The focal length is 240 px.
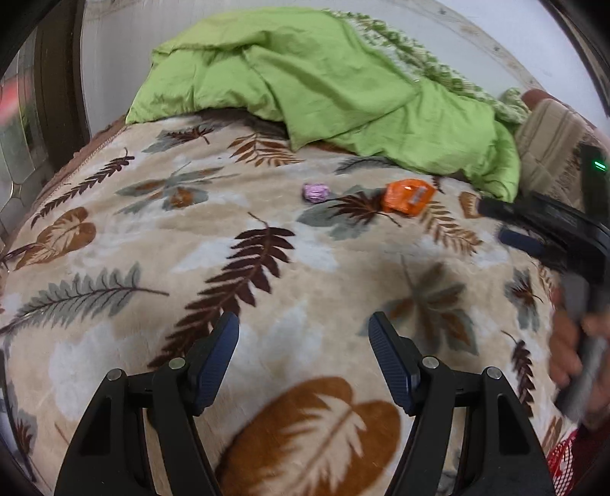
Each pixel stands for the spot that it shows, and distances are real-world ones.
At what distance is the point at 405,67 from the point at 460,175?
336mm

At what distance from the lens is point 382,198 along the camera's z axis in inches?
13.90

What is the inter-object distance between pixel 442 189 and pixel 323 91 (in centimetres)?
33.1

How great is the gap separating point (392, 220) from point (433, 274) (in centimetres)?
10.1

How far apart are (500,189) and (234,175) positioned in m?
0.623

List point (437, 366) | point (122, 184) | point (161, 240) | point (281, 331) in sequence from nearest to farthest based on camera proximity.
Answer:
point (437, 366) → point (281, 331) → point (161, 240) → point (122, 184)

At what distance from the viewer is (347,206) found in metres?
0.319

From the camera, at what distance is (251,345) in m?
0.176

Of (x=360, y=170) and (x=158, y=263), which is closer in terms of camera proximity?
(x=158, y=263)

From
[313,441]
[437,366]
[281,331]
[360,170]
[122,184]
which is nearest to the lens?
[437,366]

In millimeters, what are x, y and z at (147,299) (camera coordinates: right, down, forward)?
(-143, 41, 177)

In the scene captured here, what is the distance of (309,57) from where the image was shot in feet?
1.064

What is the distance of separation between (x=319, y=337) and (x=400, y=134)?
1.569 feet

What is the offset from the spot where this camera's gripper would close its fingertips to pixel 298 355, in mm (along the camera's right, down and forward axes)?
(-5, 47, 48)

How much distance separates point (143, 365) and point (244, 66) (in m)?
0.479

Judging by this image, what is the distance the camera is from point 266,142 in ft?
1.296

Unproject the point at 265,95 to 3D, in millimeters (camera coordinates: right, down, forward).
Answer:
(-68, -282, 345)

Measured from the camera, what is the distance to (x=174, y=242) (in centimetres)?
22.2

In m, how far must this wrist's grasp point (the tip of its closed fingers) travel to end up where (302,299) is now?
0.085

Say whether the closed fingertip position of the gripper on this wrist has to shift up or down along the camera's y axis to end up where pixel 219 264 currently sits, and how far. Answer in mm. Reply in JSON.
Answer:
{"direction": "up", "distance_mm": 25}

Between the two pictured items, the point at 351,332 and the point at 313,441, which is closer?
the point at 313,441

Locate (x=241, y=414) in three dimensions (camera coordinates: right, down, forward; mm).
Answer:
(-45, 115, 136)

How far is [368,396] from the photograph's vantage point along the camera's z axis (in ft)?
0.535

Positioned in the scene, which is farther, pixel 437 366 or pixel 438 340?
pixel 438 340

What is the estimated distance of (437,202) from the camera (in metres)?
0.398

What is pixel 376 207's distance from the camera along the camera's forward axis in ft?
1.104

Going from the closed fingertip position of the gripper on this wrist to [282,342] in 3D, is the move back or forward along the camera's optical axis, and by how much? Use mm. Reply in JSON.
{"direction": "forward", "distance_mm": 53}
